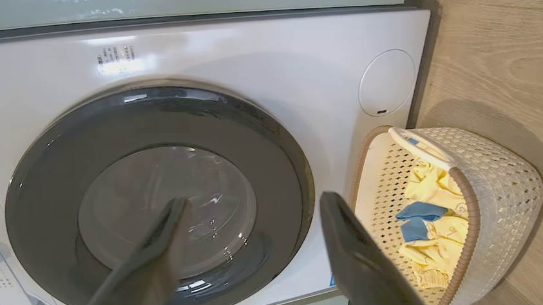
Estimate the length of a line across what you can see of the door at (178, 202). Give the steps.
Real size ~ 46.0 cm
Endpoints: (13, 177), (310, 222)
Apparent size = sqrt((310 - 13)**2 + (222 - 177)**2) = 300 px
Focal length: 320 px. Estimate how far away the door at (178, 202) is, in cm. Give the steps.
Depth = focal length * real size / apparent size = 320 * 46.0 / 300 = 49.1 cm
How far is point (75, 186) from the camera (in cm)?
45.4
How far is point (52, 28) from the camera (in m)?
0.380
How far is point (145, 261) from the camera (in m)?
0.078
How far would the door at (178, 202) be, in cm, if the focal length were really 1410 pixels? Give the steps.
Depth = focal length * real size / apparent size = 1410 * 46.0 / 300 = 216.2 cm
